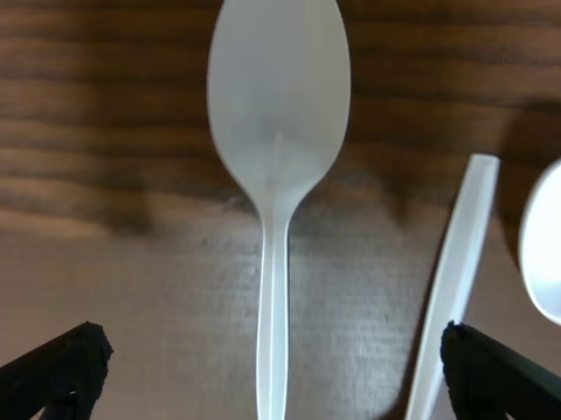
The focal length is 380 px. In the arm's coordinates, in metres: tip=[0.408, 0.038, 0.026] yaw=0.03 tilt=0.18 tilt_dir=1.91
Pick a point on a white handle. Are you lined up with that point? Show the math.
White handle: at (274, 284)
Going straight down, the gripper lands at: (273, 282)
Gap right in the picture ≈ 0.000 m
Gap up in the picture ≈ -0.001 m
Picture right, in the arm's axes = (cos(yaw), sin(yaw)) = (cos(0.03), sin(0.03)) = (1.000, 0.030)
Picture up, in the arm's axes = (-sin(yaw), cos(yaw)) = (-0.030, 1.000)
Move = gap right · picture right + gap up · picture up = 0.000 · (1.000, 0.030) + (-0.001) · (-0.030, 1.000) = (0.000, -0.001) m
New position = tip + move = (0.408, 0.038) + (0.000, -0.001) = (0.408, 0.037) m
Distance to move = √(0.000² + (-0.001)²) = 0.001 m
Lined up (within 0.02 m)? 0.001 < 0.02, so yes
